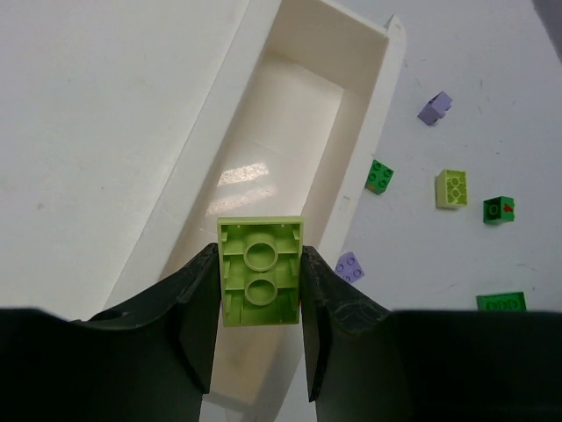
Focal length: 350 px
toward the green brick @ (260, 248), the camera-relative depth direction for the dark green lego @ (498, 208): closer
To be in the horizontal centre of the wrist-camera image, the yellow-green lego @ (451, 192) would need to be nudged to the left.
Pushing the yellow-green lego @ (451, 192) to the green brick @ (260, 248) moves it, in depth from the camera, closer
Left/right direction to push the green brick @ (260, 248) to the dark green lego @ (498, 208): right.
